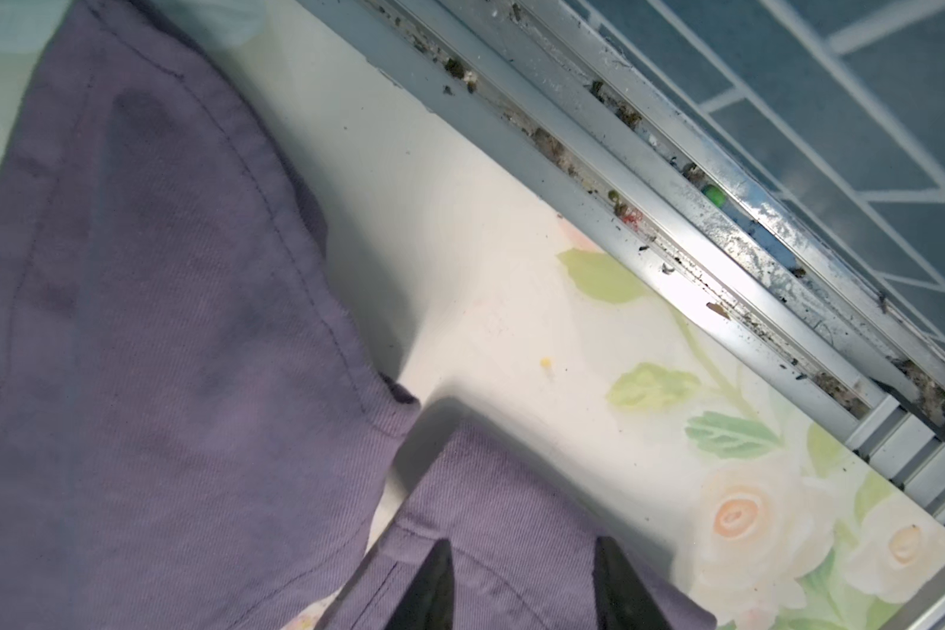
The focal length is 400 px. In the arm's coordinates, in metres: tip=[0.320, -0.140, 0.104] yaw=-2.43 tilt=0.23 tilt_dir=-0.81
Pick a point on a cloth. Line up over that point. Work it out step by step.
Cloth: at (176, 423)
Where the gripper would land: (516, 391)
Offset right in the image ≈ -0.139 m
Offset up in the image ≈ -0.003 m
Image right, in the arm's axes = (cos(yaw), sin(yaw)) = (cos(-2.43), sin(-2.43)) = (-0.757, -0.653)
Image up, in the arm's axes = (-sin(yaw), cos(yaw)) = (0.653, -0.757)
Move = offset right × image right + offset up × image up = -0.139 × (-0.757, -0.653) + (-0.003) × (0.653, -0.757) = (0.103, 0.093) m
Target = tip + move = (0.320, -0.140) + (0.103, 0.093) = (0.423, -0.047) m
Distance to move = √(0.103² + 0.093²) = 0.139 m
Lined up before moving (within 0.02 m)? 0.139 ≥ 0.02, so no
